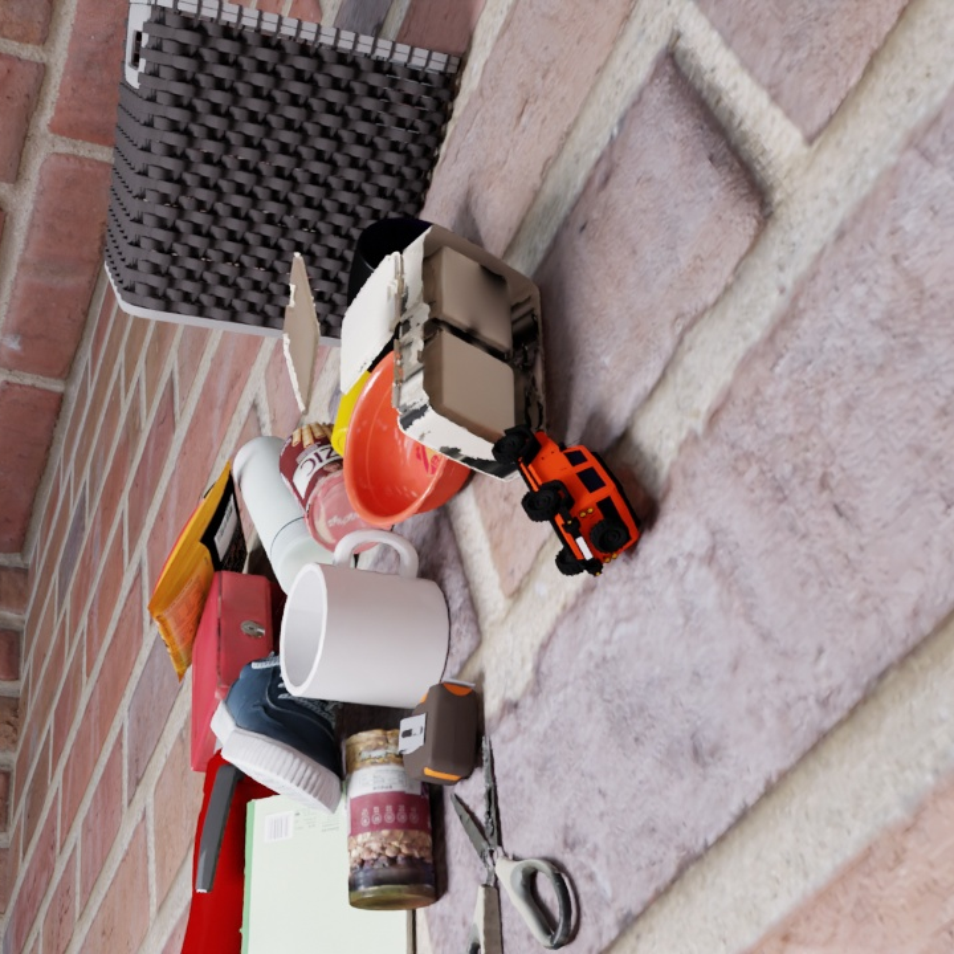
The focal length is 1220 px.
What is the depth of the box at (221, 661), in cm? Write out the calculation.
Opposite edges: (255, 574), (197, 772)
Actual size parallel to the image plane ~ 19.0 cm
Size in the image = sqrt((255 - 197)**2 + (772 - 574)**2) = 206 px
Distance from the camera = focal length * actual size / size in the image = 1220 * 19.0 / 206 = 112.5 cm
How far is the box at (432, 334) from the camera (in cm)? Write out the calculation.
Opposite edges: (445, 228), (447, 457)
Actual size parallel to the image plane ~ 13.9 cm
Size in the image = sqrt((447 - 445)**2 + (457 - 228)**2) = 229 px
Distance from the camera = focal length * actual size / size in the image = 1220 * 13.9 / 229 = 74.1 cm
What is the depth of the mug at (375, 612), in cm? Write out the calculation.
Opposite edges: (366, 530), (366, 705)
Actual size parallel to the image plane ~ 12.1 cm
Size in the image = 705 - 530 = 175 px
Distance from the camera = focal length * actual size / size in the image = 1220 * 12.1 / 175 = 84.4 cm
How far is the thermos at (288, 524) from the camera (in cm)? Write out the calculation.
Opposite edges: (245, 443), (300, 570)
Actual size parallel to the image plane ~ 12.5 cm
Size in the image = sqrt((300 - 245)**2 + (570 - 443)**2) = 138 px
Distance from the camera = focal length * actual size / size in the image = 1220 * 12.5 / 138 = 110.5 cm
